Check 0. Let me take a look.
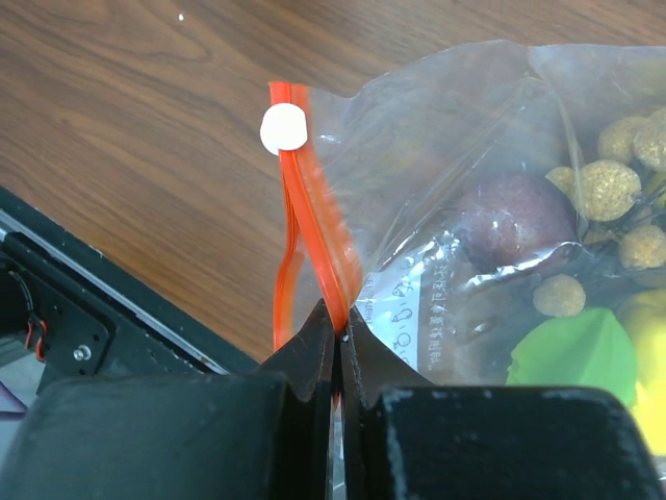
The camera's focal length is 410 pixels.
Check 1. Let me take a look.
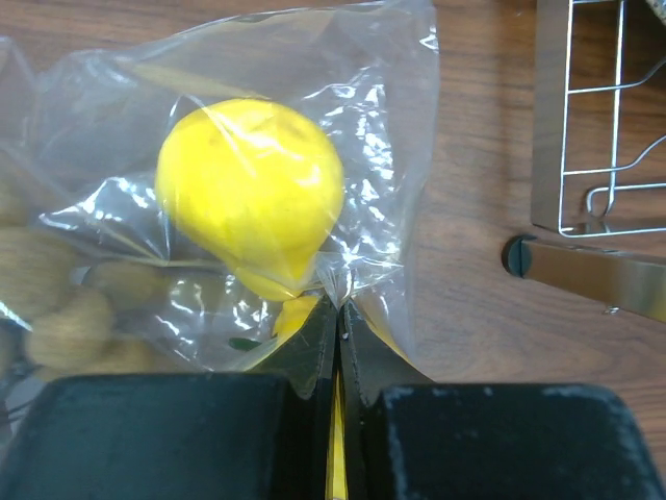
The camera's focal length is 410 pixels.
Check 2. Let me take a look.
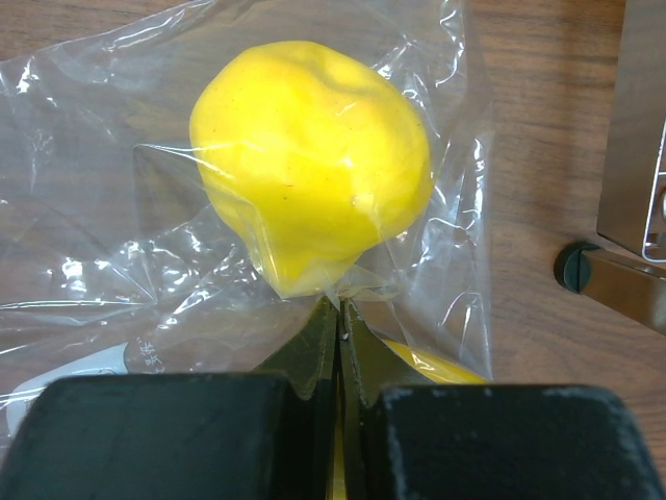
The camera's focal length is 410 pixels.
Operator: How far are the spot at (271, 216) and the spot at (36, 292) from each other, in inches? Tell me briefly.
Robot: Around 4.7 inches, point to point.
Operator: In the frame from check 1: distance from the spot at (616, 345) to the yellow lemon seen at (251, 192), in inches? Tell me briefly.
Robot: roughly 8.8 inches
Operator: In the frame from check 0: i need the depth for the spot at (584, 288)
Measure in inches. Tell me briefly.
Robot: Roughly 9.3 inches.
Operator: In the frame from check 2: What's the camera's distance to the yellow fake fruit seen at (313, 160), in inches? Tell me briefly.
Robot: About 5.0 inches from the camera.
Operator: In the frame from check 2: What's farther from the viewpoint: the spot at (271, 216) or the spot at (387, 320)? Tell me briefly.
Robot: That's the spot at (387, 320).
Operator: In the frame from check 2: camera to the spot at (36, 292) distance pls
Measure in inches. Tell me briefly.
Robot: About 6.9 inches from the camera.
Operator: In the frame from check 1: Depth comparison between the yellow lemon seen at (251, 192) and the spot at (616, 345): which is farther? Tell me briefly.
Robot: The spot at (616, 345) lies farther out.
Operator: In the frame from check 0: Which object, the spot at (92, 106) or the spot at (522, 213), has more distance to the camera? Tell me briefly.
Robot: The spot at (92, 106).
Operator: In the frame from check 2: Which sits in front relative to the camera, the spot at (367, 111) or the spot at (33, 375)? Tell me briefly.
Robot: That's the spot at (367, 111).
